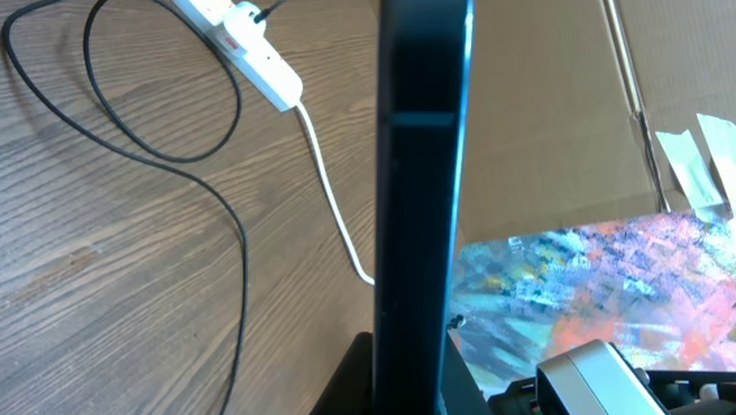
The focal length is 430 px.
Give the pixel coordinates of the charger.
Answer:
(244,281)

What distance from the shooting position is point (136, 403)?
1.336ft

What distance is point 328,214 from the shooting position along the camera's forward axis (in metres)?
0.68

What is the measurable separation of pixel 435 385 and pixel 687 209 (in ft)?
3.26

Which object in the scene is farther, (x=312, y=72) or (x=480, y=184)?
(x=480, y=184)

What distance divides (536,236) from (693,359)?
46.1cm

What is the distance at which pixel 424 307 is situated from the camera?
0.06m

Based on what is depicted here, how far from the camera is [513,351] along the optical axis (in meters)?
1.18

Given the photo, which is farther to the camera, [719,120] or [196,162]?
[719,120]

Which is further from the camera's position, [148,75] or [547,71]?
[547,71]

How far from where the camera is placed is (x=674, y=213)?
83.8cm

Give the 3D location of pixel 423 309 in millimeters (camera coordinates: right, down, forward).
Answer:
(8, 14, 58)

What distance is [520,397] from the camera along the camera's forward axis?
7.02 inches

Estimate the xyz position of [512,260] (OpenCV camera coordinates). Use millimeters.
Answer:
(367, 134, 1065)

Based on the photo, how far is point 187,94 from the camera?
51.6 cm

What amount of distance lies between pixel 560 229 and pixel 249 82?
74.3cm

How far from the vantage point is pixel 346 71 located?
79.9cm

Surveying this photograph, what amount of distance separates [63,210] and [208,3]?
0.983 ft
